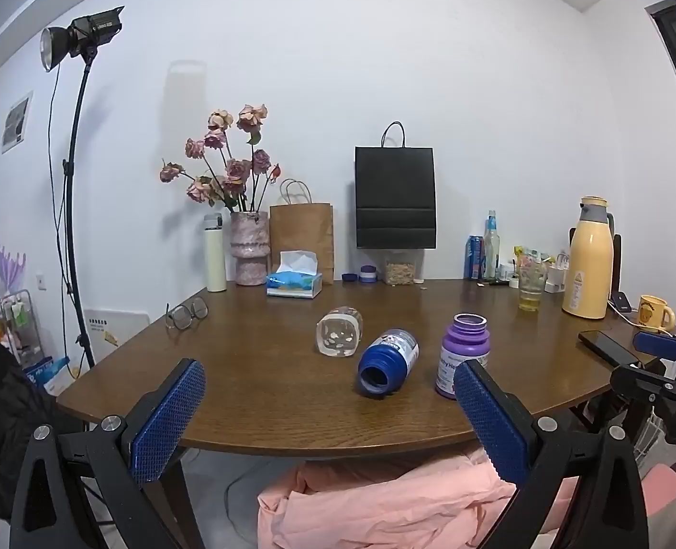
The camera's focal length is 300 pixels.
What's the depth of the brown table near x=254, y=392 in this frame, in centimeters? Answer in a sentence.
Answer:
Along the camera's viewing axis, the brown table near x=254, y=392 is 35.0 cm out.
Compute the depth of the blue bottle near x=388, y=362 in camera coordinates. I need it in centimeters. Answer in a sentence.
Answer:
The camera is separated from the blue bottle near x=388, y=362 by 33.7 cm.
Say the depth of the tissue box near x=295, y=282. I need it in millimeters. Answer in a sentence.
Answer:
Seen from the camera, the tissue box near x=295, y=282 lies at a depth of 789 mm.
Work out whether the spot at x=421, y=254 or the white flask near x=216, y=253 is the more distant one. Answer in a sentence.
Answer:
Looking at the spot at x=421, y=254 and the white flask near x=216, y=253, the one further back is the spot at x=421, y=254.
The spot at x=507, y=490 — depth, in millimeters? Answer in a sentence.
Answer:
The spot at x=507, y=490 has a depth from the camera of 208 mm.
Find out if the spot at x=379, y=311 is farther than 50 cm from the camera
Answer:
Yep
